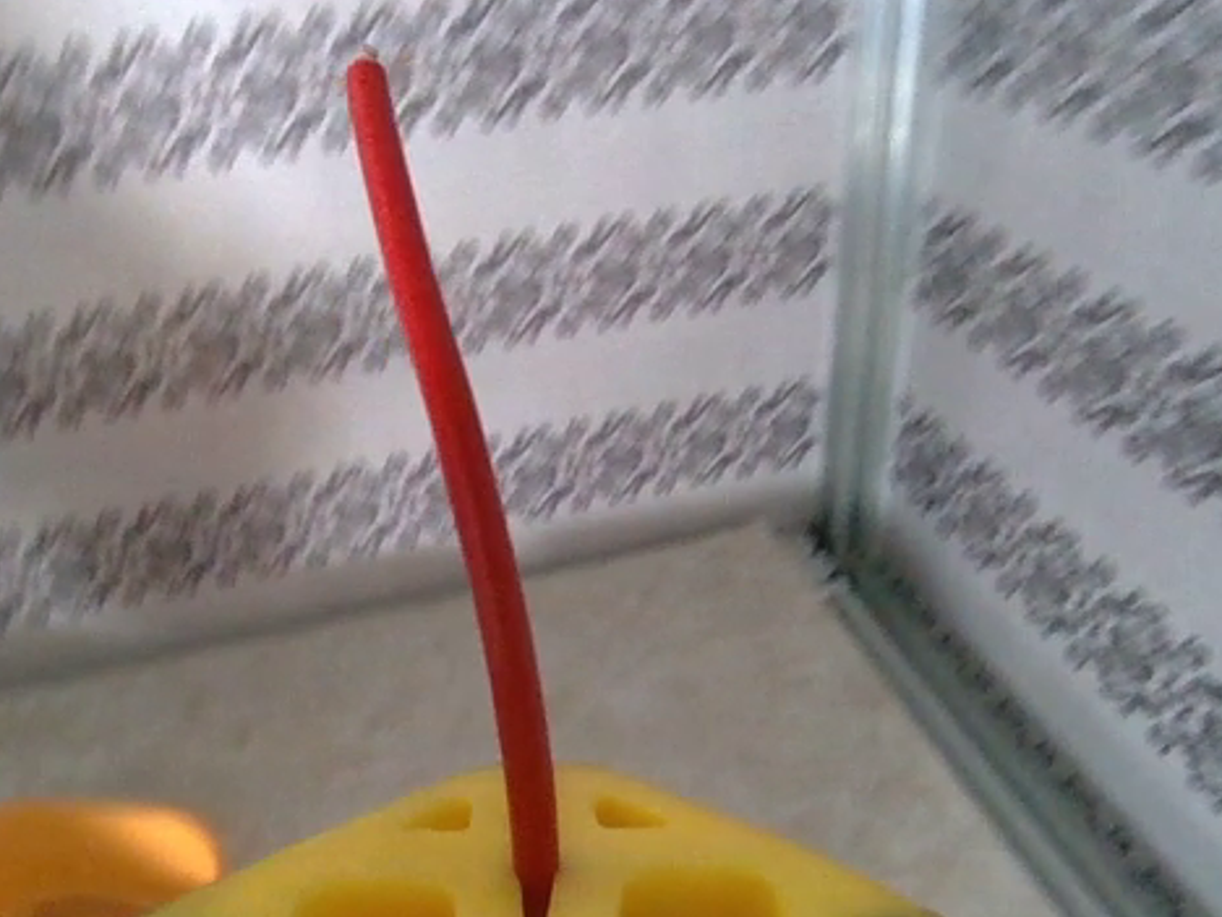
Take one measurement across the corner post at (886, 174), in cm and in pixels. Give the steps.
Physical span ≈ 4.2 cm
Edges: (846, 171), (919, 177)
Span in the image = √((919 − 846)² + (177 − 171)²) = 73 px
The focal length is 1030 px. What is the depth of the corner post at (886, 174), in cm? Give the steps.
Distance = focal length × physical span / span in the image = 1030 × 4.2 / 73 = 59.3 cm
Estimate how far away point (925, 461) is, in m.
0.651
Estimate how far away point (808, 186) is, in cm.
61.9
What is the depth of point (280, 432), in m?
0.625
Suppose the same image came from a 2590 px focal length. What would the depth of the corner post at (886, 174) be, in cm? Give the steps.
Distance = focal length × physical span / span in the image = 2590 × 4.2 / 73 = 149.0 cm
